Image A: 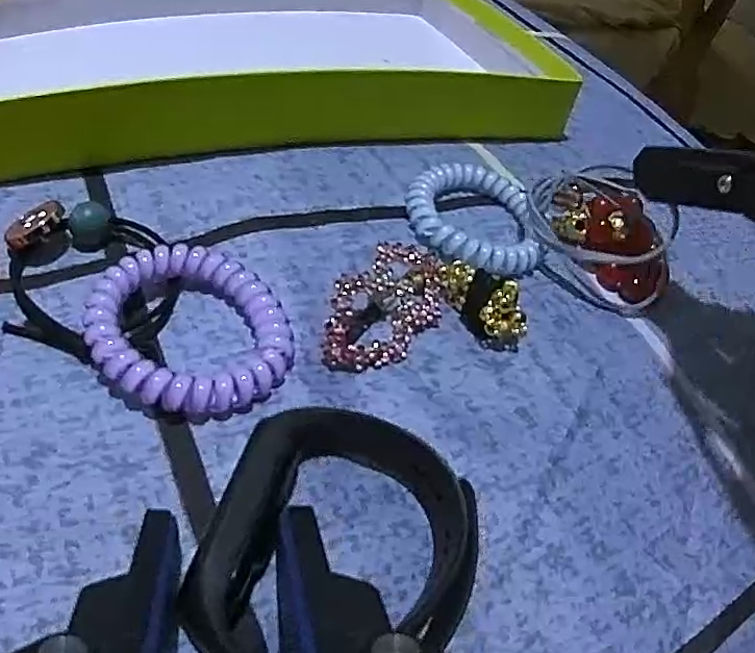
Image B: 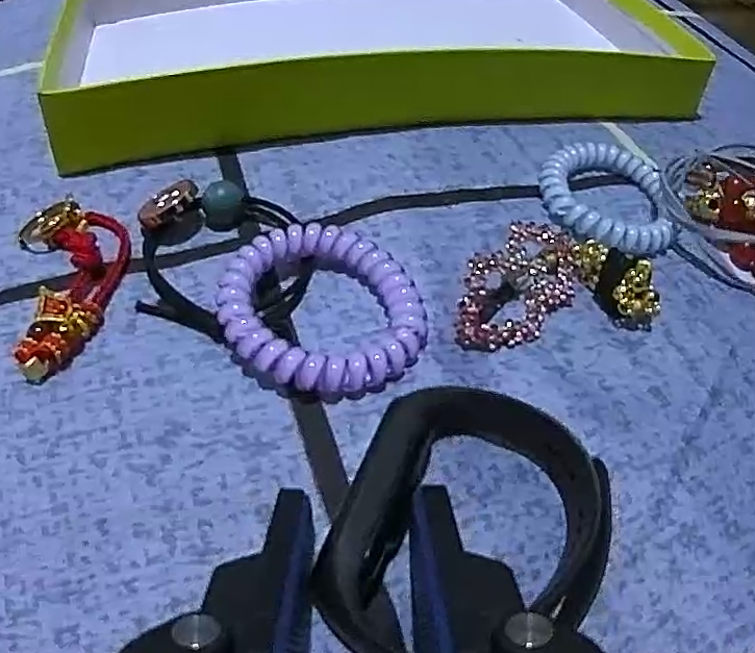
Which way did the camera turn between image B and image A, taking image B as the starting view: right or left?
Right.

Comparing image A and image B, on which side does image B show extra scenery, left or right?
Left.

